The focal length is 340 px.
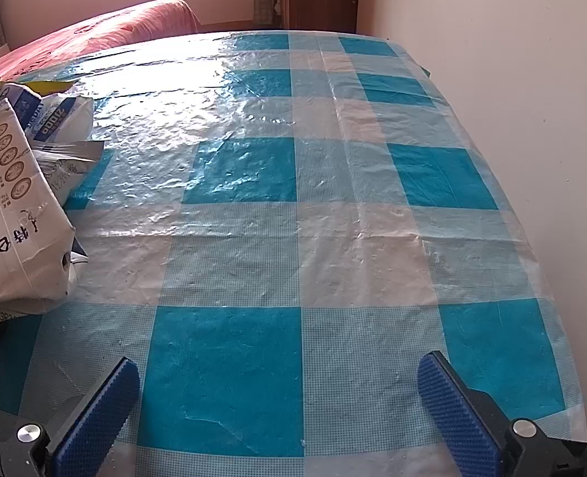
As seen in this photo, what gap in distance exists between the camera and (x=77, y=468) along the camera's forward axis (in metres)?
0.056

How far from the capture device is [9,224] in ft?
0.318

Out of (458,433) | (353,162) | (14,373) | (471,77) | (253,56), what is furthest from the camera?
(471,77)

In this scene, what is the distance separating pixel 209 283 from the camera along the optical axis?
13.3 cm

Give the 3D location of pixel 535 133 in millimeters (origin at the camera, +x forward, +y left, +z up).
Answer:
(402, -364, 165)

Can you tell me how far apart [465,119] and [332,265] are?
0.630m

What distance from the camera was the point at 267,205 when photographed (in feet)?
0.531

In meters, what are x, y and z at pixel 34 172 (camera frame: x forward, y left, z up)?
(0.111, 0.108, 0.030)

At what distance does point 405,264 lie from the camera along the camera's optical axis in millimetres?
142

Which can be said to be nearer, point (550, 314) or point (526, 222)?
point (550, 314)

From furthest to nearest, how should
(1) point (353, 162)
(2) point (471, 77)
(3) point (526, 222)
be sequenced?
(2) point (471, 77)
(3) point (526, 222)
(1) point (353, 162)

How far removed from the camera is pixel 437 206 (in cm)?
16.6

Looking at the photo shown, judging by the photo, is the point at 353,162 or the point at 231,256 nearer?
the point at 231,256

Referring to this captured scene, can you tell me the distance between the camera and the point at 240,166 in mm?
180

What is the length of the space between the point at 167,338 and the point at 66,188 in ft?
0.358

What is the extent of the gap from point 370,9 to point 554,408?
142.5 cm

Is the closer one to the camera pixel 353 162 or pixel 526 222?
pixel 353 162

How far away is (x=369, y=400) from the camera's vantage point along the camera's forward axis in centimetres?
10.5

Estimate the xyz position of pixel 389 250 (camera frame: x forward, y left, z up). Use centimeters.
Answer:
(14.6, -4.2, -0.5)

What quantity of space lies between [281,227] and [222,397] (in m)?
0.078

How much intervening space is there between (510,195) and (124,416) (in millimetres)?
586

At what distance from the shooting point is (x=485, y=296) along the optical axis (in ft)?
0.433

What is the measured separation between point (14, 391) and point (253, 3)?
268.0 cm
